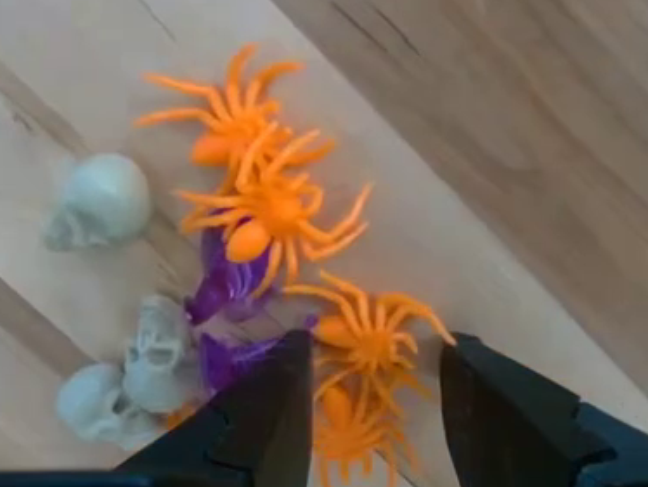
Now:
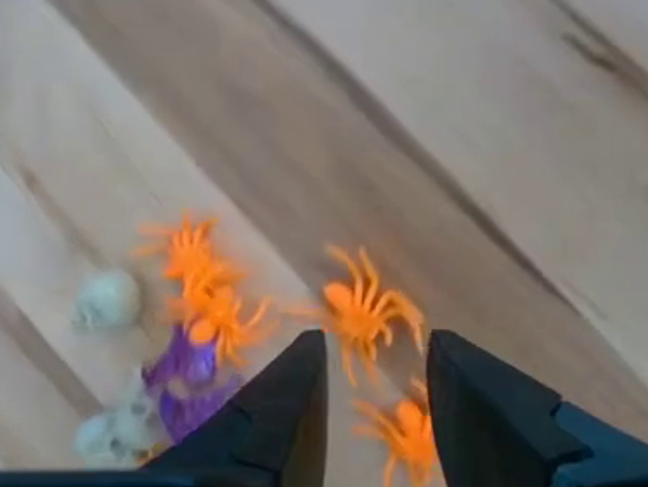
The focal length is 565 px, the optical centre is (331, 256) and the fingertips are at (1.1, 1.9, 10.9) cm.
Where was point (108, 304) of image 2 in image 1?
[106, 206]
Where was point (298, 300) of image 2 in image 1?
[415, 184]
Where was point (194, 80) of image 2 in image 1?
out of view
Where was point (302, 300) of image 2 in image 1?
[421, 184]
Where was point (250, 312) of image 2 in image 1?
[339, 209]
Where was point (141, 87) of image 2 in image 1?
out of view
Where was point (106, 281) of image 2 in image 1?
[97, 172]
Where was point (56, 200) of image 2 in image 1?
out of view
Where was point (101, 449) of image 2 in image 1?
[99, 417]
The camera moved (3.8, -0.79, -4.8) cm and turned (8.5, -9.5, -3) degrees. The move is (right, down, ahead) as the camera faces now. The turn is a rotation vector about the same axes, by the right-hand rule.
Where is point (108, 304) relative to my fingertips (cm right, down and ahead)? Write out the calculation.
In image 1: (106, 206)
Lens distortion: small
With the camera's turn undone = (106, 206) rotated by (-8.5, 9.5, 3) degrees = (210, 282)
Disparity in x = 210 - 108 = 102 px
Pixels from centre = 210 - 331 = -121 px
Depth = (focal length * move right - pixels from centre * move ahead) / disparity = (565 * 3.8 - (-121) * (-4.8)) / 102 = (2147 - 580.8) / 102 = 1566.2 / 102 = 15.4 cm
Right of the camera = (x - centre x) * depth / focal length = (108 - 331) * 15.4 / 565 = -6.1 cm
Down from the camera = (y - centre y) * depth / focal length = (304 - 256) * 15.4 / 565 = 1.3 cm
From the fingertips = (right, down, depth) - fingertips = (-6.1, 1.3, 15.4) - (1.1, 1.9, 10.9) = (-7.2, -0.6, 4.5) cm
Would the fingertips close on that exact spot? no
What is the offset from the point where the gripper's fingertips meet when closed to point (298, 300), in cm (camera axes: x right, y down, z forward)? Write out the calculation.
In image 1: (415, 184)
Lens distortion: small
With the camera's turn undone = (415, 184) rotated by (-8.5, 9.5, 3) degrees = (515, 274)
Disparity in x = 515 - 298 = 217 px
Pixels from centre = 515 - 331 = 184 px
Depth = (focal length * move right - pixels from centre * move ahead) / disparity = (565 * 3.8 - 184 * (-4.8)) / 217 = (2147 - (-883.2)) / 217 = 3030.2 / 217 = 14.0 cm
Right of the camera = (x - centre x) * depth / focal length = (298 - 331) * 14.0 / 565 = -0.8 cm
Down from the camera = (y - centre y) * depth / focal length = (300 - 256) * 14.0 / 565 = 1.1 cm
From the fingertips = (right, down, depth) - fingertips = (-0.8, 1.1, 14.0) - (1.1, 1.9, 10.9) = (-1.9, -0.8, 3.1) cm
Would the fingertips close on that exact spot? no
